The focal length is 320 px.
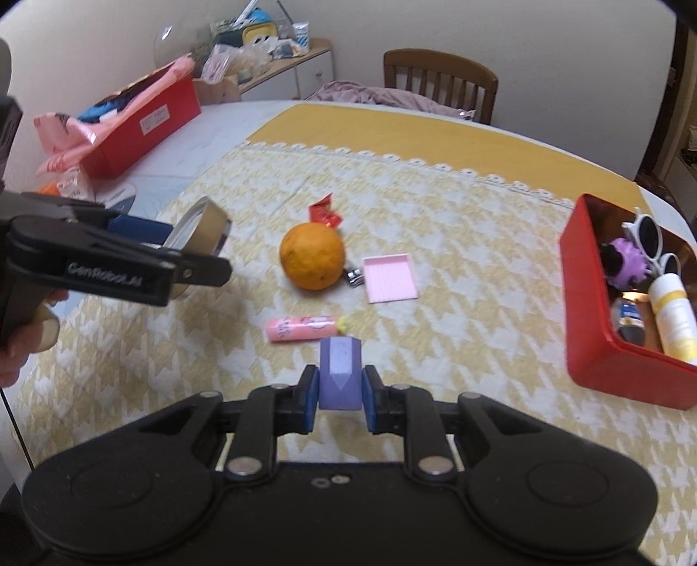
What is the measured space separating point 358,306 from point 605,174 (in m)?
0.500

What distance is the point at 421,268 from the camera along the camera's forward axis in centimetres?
28.5

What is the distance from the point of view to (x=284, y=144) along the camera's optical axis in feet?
1.491

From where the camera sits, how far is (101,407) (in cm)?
21.6

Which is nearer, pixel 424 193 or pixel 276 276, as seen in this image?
pixel 276 276

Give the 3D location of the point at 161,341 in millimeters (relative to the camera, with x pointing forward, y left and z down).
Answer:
(256, 161, 39)

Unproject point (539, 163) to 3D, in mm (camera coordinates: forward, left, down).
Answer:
(394, -300, -203)

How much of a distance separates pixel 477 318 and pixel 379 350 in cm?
8.6

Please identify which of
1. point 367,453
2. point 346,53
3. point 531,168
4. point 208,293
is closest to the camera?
point 367,453

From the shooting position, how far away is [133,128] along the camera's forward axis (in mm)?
479

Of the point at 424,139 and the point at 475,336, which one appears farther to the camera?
the point at 424,139

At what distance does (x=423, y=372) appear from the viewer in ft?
0.740

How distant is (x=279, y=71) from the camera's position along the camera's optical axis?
753 mm

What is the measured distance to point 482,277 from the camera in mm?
274

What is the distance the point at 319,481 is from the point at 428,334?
0.204 m

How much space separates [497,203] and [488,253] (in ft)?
0.295

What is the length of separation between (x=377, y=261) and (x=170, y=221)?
26.6 cm

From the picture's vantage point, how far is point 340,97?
0.861 m

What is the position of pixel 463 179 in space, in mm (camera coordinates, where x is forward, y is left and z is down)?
(368, -153, -148)

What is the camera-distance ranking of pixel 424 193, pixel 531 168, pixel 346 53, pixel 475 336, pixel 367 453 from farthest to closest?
pixel 346 53, pixel 531 168, pixel 424 193, pixel 475 336, pixel 367 453

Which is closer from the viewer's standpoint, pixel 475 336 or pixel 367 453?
pixel 367 453

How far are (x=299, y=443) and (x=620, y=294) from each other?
0.317 m

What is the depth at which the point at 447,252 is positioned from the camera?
0.970 ft
